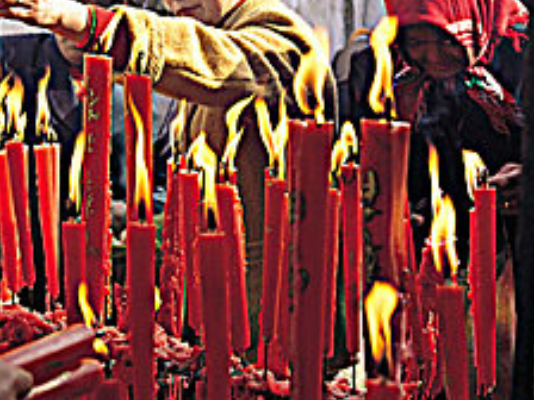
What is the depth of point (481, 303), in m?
1.224
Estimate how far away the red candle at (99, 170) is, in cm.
127.2
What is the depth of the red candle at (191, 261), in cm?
148.6
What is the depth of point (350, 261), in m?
1.434
